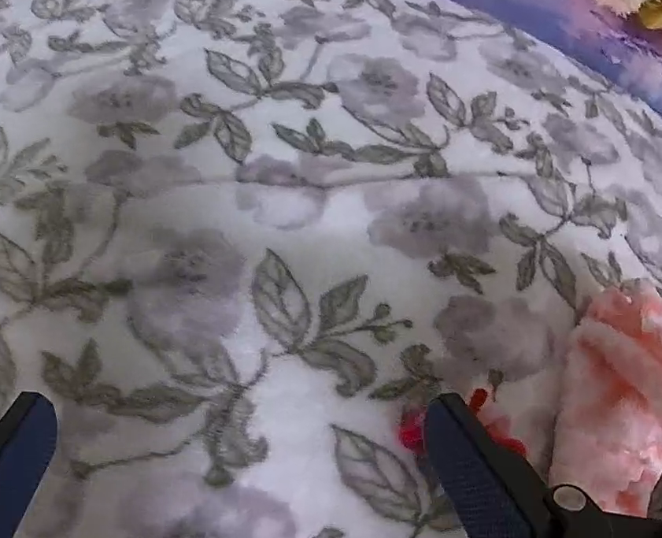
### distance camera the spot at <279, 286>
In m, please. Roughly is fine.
0.23 metres

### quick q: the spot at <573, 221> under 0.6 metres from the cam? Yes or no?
yes

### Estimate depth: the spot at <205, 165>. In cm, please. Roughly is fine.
26 centimetres

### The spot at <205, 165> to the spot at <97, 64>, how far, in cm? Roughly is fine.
13 centimetres

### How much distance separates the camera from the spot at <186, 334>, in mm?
215 millimetres

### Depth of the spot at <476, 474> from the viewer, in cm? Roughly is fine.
9 centimetres

